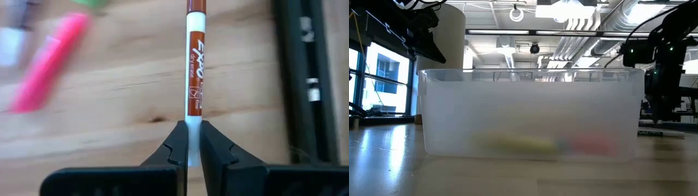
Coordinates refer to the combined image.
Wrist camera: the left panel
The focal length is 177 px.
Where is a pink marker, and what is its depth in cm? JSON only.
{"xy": [46, 70], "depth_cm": 12.9}
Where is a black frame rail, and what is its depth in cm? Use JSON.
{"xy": [305, 82], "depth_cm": 11.4}
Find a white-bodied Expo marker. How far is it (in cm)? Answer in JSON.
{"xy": [195, 54], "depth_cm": 9.5}
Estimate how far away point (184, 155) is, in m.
0.07
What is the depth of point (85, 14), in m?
0.13
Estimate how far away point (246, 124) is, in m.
0.13
